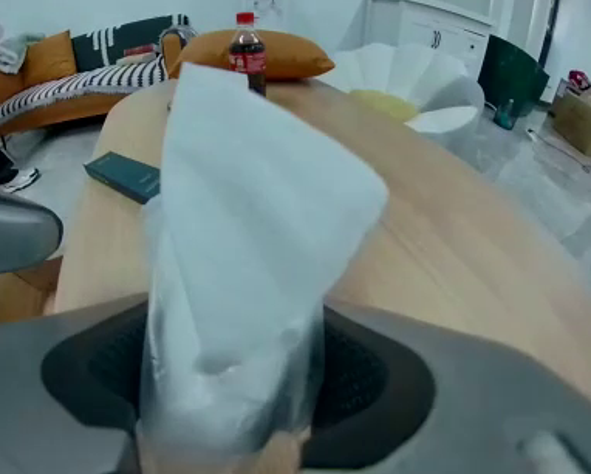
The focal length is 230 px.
Which is closer to the camera if you compare pixel (40, 90) and pixel (101, 51)?
A. pixel (101, 51) B. pixel (40, 90)
=> B. pixel (40, 90)
Depth estimate for pixel (399, 78), please.
A. 44.5 inches B. 80.3 inches
=> A. 44.5 inches
How far do you reckon pixel (40, 90) is from pixel (101, 51)?
A. 14.8 inches B. 21.9 inches
=> B. 21.9 inches
Which one is more distant from the lens: pixel (73, 141) or pixel (334, 14)?
A. pixel (334, 14) B. pixel (73, 141)
=> A. pixel (334, 14)
From the camera's viewpoint, is pixel (395, 228) closer in than pixel (373, 84)?
A. No B. Yes
=> B. Yes
How distant is pixel (334, 14) from pixel (399, 78)?
A. 31.9 inches B. 7.7 inches C. 15.7 inches
=> A. 31.9 inches
